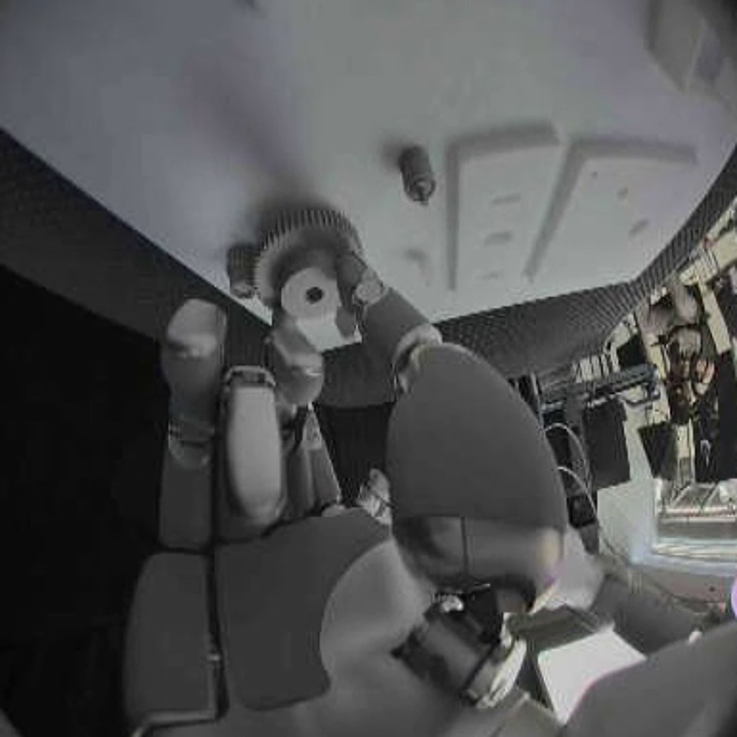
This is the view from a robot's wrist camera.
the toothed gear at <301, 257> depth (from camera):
5 in
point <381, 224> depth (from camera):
5 in
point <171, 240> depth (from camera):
4 in
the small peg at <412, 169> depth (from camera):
4 in
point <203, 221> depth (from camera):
4 in
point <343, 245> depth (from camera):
5 in
